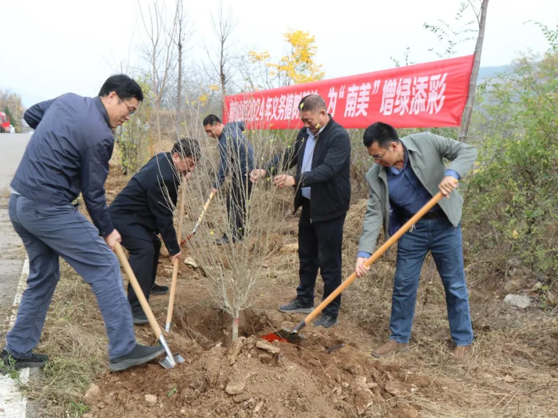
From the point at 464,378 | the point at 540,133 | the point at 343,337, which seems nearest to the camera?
the point at 464,378

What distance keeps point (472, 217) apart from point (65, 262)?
4676 mm

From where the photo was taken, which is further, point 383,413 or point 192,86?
point 192,86

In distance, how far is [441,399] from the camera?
304cm

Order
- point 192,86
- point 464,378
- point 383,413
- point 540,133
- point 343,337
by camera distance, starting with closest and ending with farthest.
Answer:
point 383,413, point 464,378, point 343,337, point 540,133, point 192,86

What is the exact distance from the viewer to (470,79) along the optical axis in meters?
4.32

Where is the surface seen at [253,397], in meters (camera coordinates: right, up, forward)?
(-0.15, -1.10, 2.79)

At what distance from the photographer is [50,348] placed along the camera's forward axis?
342 cm

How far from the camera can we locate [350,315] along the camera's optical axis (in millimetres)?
4590

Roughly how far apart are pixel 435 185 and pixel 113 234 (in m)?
2.30

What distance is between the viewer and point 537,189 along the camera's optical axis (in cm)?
504

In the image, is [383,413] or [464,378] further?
[464,378]

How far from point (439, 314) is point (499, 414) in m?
1.61

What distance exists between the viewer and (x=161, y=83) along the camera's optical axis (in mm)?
9725

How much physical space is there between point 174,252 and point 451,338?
2.42 m

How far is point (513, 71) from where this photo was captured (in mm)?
5610

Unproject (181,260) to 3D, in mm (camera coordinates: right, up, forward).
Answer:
(-1240, -659, 6079)

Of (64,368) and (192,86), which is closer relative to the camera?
(64,368)

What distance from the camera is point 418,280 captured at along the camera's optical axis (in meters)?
3.73

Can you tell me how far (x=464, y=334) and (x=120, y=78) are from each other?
3.07 metres

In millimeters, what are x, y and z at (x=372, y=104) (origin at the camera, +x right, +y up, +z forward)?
(1094, 1222, 5543)

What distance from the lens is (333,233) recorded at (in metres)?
4.18

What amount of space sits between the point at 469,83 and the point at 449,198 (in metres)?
1.45
